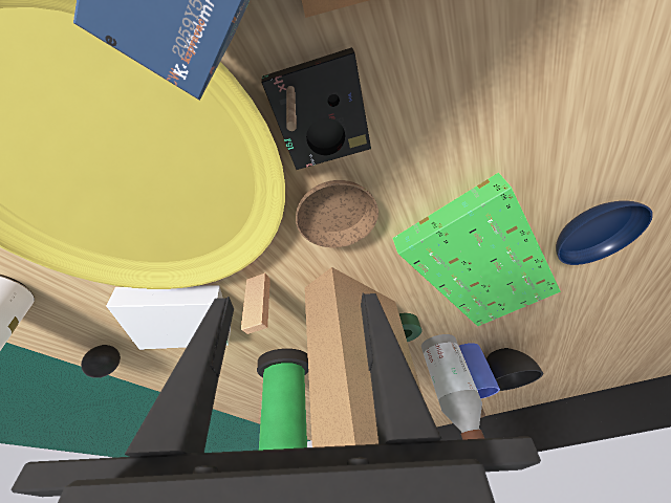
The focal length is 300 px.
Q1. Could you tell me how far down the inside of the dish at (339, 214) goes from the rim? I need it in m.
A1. Around 0.015 metres

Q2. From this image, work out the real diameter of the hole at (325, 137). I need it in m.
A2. Around 0.029 metres

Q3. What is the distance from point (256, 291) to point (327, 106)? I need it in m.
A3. Around 0.209 metres

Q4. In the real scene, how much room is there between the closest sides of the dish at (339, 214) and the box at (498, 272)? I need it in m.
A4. Around 0.042 metres

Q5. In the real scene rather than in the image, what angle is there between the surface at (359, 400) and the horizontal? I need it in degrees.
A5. Around 90 deg

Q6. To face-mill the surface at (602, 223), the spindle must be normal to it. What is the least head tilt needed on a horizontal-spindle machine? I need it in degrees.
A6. Around 90 deg

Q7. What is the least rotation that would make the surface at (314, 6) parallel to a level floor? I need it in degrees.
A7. Around 0 deg

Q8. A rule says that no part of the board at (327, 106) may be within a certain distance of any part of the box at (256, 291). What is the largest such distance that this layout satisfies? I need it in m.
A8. Around 0.147 metres

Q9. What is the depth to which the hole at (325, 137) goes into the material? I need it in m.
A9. Around 0.011 metres

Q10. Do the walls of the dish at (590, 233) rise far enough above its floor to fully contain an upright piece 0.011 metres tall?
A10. Yes

